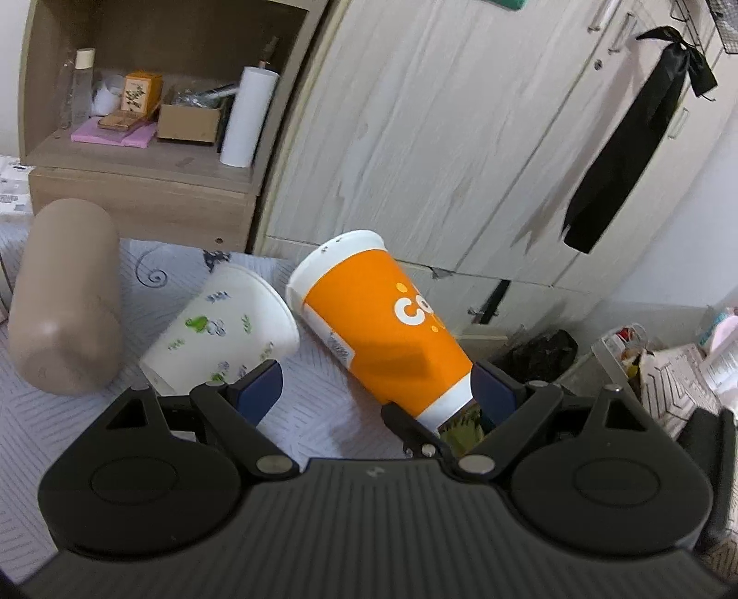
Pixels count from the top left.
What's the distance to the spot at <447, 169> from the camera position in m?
about 0.516 m
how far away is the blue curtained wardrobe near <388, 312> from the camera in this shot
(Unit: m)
blue curtained wardrobe not found
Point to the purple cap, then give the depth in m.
no purple cap in this image
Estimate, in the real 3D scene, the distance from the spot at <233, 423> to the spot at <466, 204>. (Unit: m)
about 0.568 m
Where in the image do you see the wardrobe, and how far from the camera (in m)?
<437, 138>, 0.472 m
